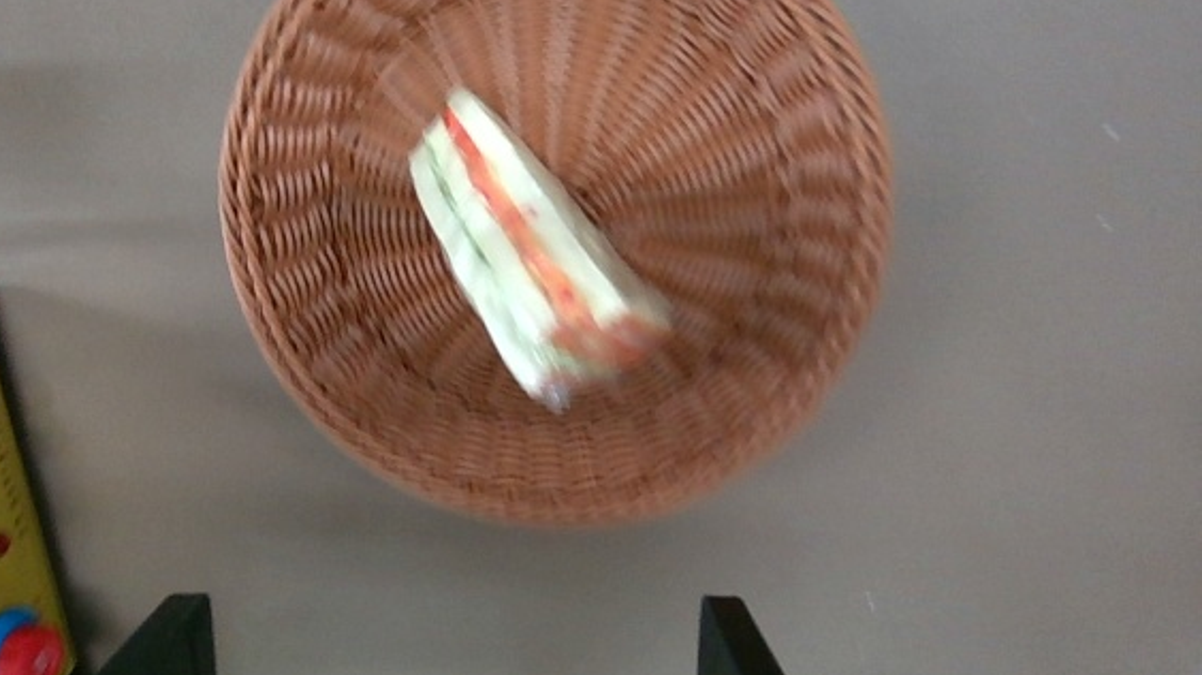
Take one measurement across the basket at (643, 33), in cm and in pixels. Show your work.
True size ≈ 28.8 cm
Opposite edges: (220, 191), (889, 191)
Size in the image = 889 - 220 = 669 px
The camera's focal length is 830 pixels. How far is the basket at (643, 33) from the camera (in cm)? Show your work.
Distance = focal length * true size / size in the image = 830 * 28.8 / 669 = 35.7 cm
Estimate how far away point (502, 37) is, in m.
0.376
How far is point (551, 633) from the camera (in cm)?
50.7
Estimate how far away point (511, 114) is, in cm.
38.6
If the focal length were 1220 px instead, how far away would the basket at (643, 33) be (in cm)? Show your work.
Distance = focal length * true size / size in the image = 1220 * 28.8 / 669 = 52.5 cm
